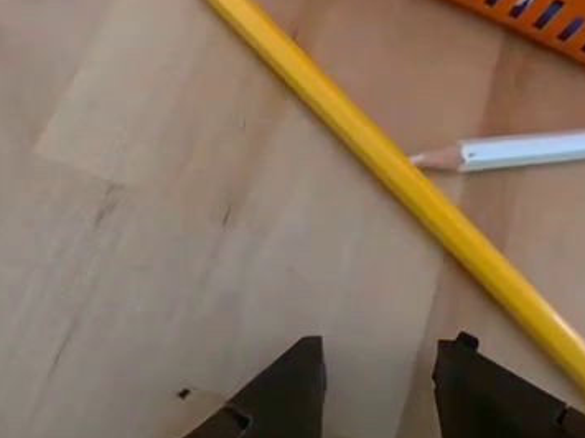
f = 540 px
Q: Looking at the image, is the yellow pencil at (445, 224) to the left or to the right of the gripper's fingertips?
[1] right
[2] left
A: 1
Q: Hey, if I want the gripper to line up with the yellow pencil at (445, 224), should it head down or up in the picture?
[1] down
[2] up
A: 2
